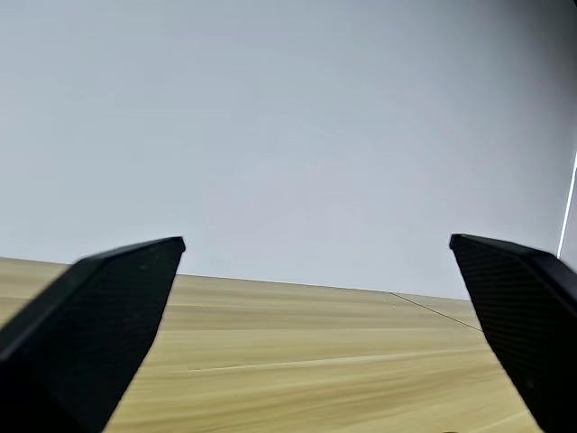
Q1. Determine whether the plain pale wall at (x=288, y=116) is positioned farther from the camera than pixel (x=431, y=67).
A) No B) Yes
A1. A

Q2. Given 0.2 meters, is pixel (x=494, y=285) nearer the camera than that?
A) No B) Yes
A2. B

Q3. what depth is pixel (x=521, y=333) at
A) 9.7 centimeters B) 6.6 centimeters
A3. B

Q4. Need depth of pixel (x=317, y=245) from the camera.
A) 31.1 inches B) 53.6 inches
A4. A

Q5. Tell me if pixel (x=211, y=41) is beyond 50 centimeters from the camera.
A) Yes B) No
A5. A

